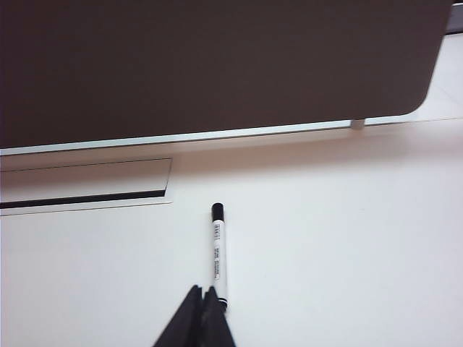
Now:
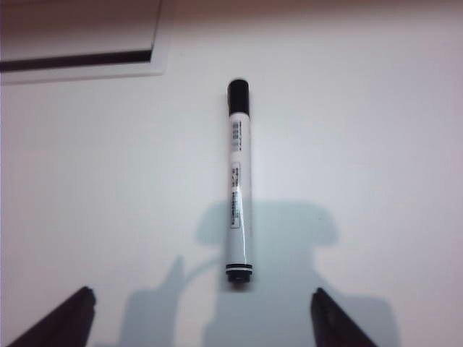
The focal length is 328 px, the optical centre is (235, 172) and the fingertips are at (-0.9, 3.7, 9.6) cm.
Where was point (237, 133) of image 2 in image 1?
[217, 230]
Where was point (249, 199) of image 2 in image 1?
[225, 265]
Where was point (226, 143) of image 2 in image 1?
[211, 236]
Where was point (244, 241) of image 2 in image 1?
[222, 285]
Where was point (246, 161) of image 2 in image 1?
[223, 245]
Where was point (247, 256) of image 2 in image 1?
[224, 295]
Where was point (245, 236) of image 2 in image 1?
[223, 284]
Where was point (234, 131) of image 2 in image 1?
[215, 229]
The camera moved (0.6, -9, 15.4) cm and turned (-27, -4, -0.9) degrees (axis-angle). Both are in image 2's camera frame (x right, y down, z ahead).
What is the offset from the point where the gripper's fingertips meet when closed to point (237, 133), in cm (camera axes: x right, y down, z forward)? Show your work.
Same point in image 1: (217, 230)
Lens distortion: small
With the camera's turn undone = (217, 230) rotated by (27, 4, 0.9) degrees = (240, 72)
Parallax in y = 72 - 133 = -61 px
Pixels from centre = 72 - 172 = -100 px
Depth = (focal length * move down - pixels from centre * move ahead) / parallax = (328 * (-9) - (-100) * 15.4) / (-61) = (-2952 - (-1540)) / (-61) = -1412 / (-61) = 23.1 cm
Right of the camera = (x - centre x) * depth / focal length = (237 - 235) * 23.1 / 328 = 0.1 cm
Down from the camera = (y - centre y) * depth / focal length = (133 - 172) * 23.1 / 328 = -2.7 cm
Offset = (right, down, depth) - fingertips = (0.1, -2.7, 23.1) - (-0.9, 3.7, 9.6) = (1.0, -6.4, 13.5) cm
Is that point where the fingertips would close? no
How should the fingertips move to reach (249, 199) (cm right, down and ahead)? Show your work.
Same point in image 1: (225, 265)
Lens distortion: small
With the camera's turn undone = (225, 265) rotated by (27, 4, 0.9) degrees = (248, 107)
Parallax in y = 107 - 199 = -92 px
Pixels from centre = 107 - 172 = -65 px
Depth = (focal length * move down - pixels from centre * move ahead) / parallax = (328 * (-9) - (-65) * 15.4) / (-92) = (-2952 - (-1001)) / (-92) = -1951 / (-92) = 21.2 cm
Right of the camera = (x - centre x) * depth / focal length = (249 - 235) * 21.2 / 328 = 0.9 cm
Down from the camera = (y - centre y) * depth / focal length = (199 - 172) * 21.2 / 328 = 1.7 cm
Offset = (right, down, depth) - fingertips = (0.9, 1.7, 21.2) - (-0.9, 3.7, 9.6) = (1.8, -2.0, 11.6) cm
Is that point where the fingertips would close? no
